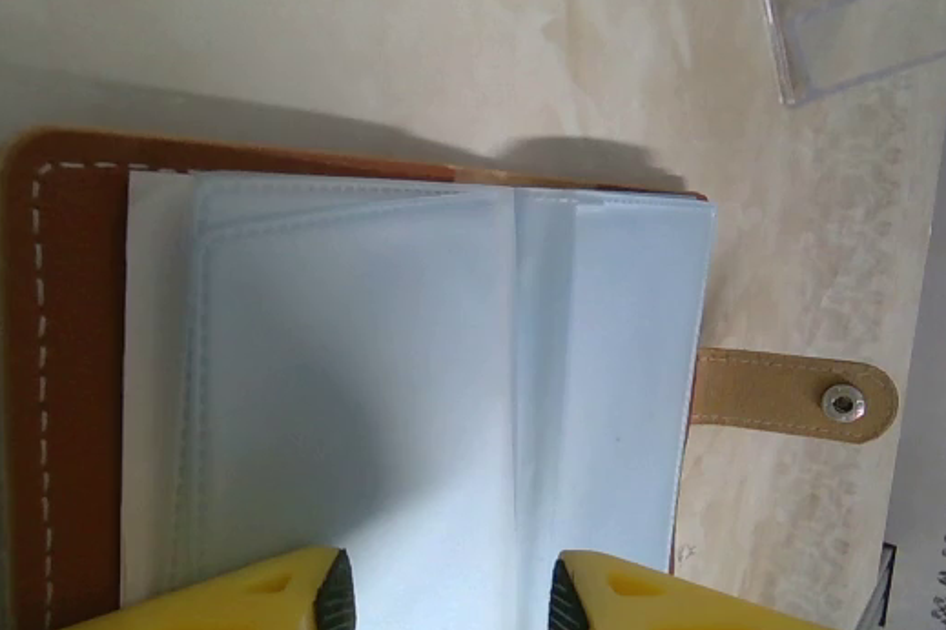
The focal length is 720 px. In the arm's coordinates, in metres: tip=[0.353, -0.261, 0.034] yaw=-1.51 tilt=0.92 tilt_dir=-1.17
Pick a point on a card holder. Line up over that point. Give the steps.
Card holder: at (367, 406)
Spot straight below the gripper: (398, 560)
Error right in the image ≈ -0.006 m
Error up in the image ≈ 0.023 m
Image right, in the arm's axes = (cos(yaw), sin(yaw)) = (cos(-1.51), sin(-1.51)) = (0.061, -0.998)
Image up, in the arm's axes = (-sin(yaw), cos(yaw)) = (0.998, 0.061)
Move = error right × image right + error up × image up = -0.006 × (0.061, -0.998) + 0.023 × (0.998, 0.061) = (0.023, 0.007) m
New position = tip + move = (0.353, -0.261) + (0.023, 0.007) = (0.376, -0.254) m
Distance to move = √(0.023² + 0.007²) = 0.024 m
Lined up to begin with (within 0.02 m)? 0.024 ≥ 0.02, so no
